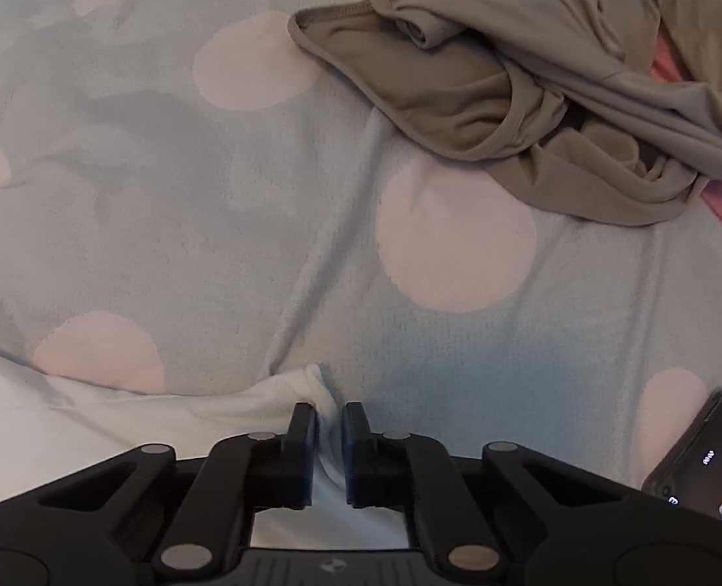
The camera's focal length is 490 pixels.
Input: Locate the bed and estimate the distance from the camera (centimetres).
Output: (199, 175), 20.9 cm
